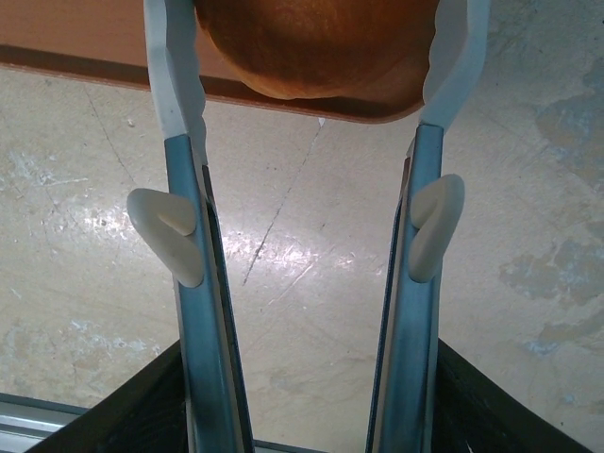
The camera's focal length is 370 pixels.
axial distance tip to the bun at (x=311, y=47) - 2.7 inches
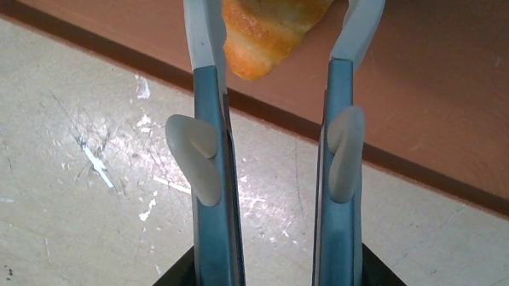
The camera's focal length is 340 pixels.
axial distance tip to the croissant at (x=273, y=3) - 3.4 inches
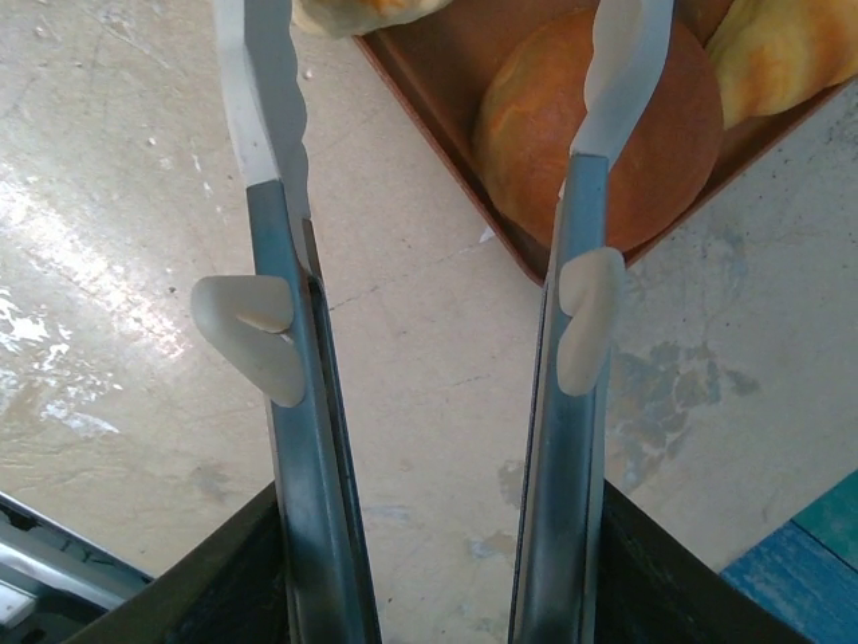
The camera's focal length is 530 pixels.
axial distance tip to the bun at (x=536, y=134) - 4.6 inches
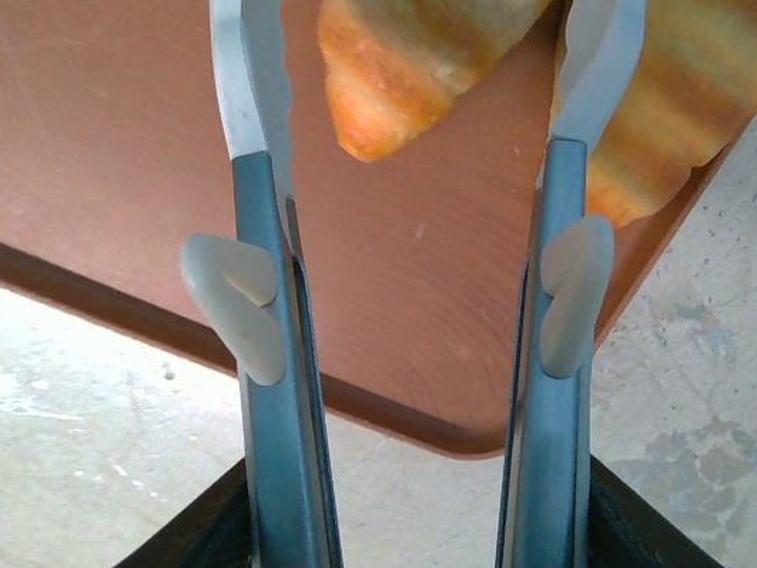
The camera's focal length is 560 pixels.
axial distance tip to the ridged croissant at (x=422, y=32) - 3.9 inches
